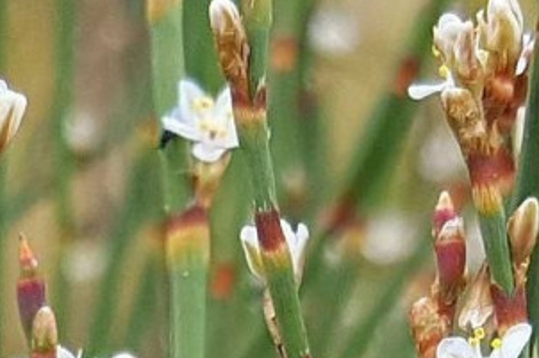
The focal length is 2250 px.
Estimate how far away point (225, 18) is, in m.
0.109
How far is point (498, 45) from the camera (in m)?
0.107
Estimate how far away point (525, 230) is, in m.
0.108
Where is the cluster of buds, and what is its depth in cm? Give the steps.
Pixel: (482, 89)
Edges: (484, 211), (488, 0)
Apparent size = √((488 - 484)² + (211 - 0)²) = 211 px
Actual size ≈ 1.0 cm
Depth = focal length · actual size / apparent size = 2250 · 1.0 / 211 = 10.7 cm
